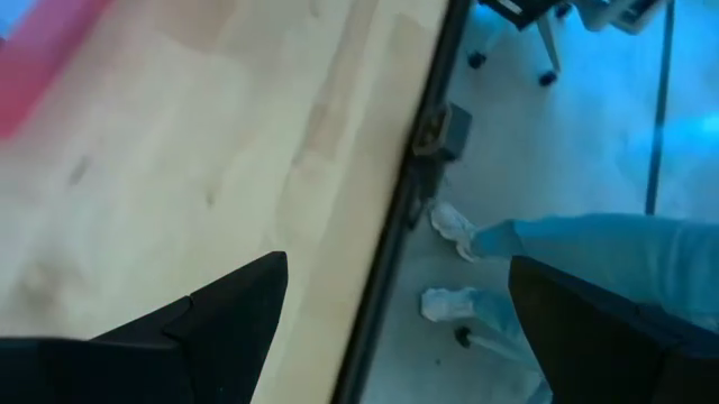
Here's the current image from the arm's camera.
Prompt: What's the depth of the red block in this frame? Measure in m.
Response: around 0.229 meters

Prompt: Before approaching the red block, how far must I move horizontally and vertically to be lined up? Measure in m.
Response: 0.212 meters left and 0.077 meters up

